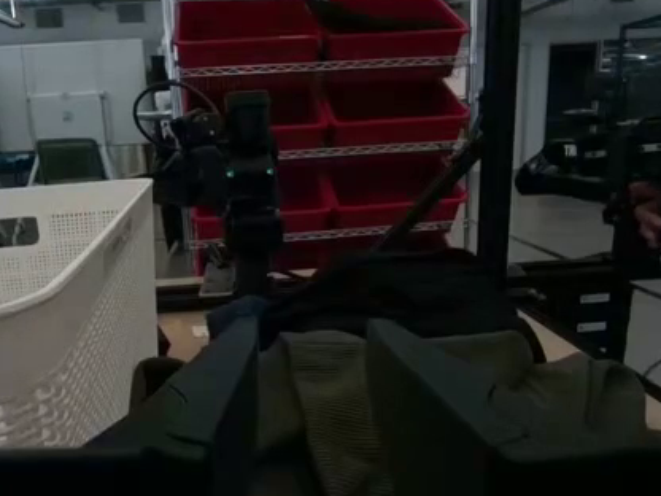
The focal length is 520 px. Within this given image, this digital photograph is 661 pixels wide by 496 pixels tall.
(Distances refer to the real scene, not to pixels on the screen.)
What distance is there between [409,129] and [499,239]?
1430 millimetres

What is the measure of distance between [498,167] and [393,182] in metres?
1.533

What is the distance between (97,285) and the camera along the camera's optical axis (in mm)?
192

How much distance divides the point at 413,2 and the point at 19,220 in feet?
6.741

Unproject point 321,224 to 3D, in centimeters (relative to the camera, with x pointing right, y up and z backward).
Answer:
(-4.2, 9.4, -211.3)

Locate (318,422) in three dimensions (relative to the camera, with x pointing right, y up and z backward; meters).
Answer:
(-0.006, -0.080, -0.238)

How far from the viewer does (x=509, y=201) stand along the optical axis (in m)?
0.793

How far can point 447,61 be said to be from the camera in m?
2.120

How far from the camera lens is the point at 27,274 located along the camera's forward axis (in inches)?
16.88

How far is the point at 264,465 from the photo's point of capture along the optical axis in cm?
23.1

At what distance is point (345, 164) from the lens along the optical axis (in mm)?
2261

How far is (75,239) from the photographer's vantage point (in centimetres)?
43.2

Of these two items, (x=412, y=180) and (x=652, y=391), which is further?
(x=412, y=180)

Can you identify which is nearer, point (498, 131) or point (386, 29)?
point (498, 131)

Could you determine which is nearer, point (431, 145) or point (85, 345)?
point (85, 345)

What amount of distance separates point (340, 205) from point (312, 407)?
203.8cm

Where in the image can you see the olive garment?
(493, 369)

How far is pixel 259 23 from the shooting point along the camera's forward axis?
81.12 inches
